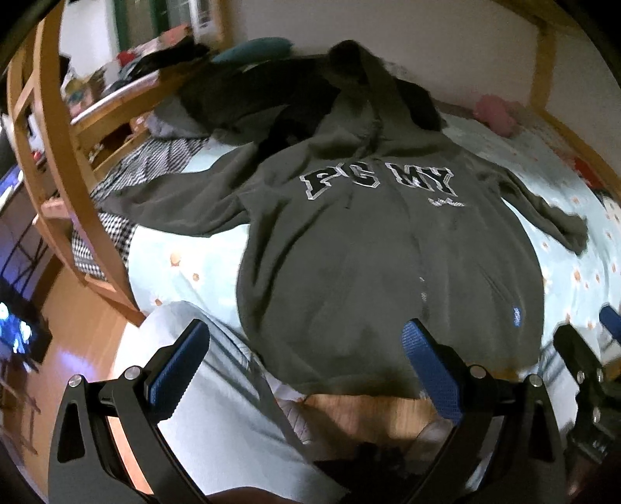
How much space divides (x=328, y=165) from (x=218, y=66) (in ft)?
2.484

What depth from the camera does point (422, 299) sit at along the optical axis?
32.2cm

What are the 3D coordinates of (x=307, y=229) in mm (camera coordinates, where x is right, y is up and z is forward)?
(1, 46, 372)

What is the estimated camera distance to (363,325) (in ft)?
1.078

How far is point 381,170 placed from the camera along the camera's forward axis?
0.475 metres

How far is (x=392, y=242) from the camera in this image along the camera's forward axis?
1.169 ft

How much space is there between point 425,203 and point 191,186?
1.553 ft

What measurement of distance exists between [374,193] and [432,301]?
0.723ft

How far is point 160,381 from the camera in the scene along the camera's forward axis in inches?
2.53

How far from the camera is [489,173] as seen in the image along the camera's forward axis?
43.8 centimetres

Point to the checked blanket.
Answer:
[112,236]

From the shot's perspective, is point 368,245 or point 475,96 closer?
point 368,245

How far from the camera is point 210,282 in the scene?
0.365m

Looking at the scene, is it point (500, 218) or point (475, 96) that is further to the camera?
point (475, 96)

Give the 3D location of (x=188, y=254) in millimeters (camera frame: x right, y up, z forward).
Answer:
(-202, 8, 372)

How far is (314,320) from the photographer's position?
1.116ft

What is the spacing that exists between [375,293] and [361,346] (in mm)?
81

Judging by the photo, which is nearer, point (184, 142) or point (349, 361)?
point (349, 361)
